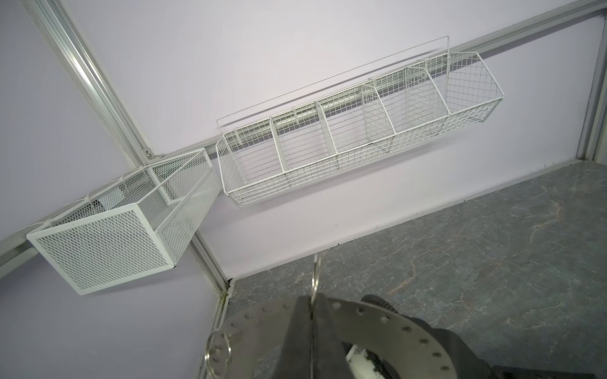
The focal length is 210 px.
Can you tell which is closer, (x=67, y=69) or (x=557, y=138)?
(x=67, y=69)

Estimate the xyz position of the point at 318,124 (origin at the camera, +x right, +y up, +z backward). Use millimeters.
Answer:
(28, 146, -540)

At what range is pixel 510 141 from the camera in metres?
0.629

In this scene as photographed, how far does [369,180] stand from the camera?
0.626 m

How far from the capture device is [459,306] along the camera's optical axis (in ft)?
1.330

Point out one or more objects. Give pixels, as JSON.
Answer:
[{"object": "keyring", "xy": [315, 282]}]

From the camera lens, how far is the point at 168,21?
428 mm

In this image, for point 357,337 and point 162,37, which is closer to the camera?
point 357,337

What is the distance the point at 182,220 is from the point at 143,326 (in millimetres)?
239

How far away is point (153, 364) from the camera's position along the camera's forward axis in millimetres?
405

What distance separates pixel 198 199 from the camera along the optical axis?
40.8 centimetres

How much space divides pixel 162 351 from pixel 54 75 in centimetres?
53.2

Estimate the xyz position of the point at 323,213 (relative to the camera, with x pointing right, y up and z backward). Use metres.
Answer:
(0.049, -0.076, -0.647)

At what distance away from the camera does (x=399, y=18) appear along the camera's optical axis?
1.517 ft

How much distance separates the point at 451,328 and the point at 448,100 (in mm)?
480

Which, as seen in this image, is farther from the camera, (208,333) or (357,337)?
(208,333)

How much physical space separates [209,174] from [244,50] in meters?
0.263

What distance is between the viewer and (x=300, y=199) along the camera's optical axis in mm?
624
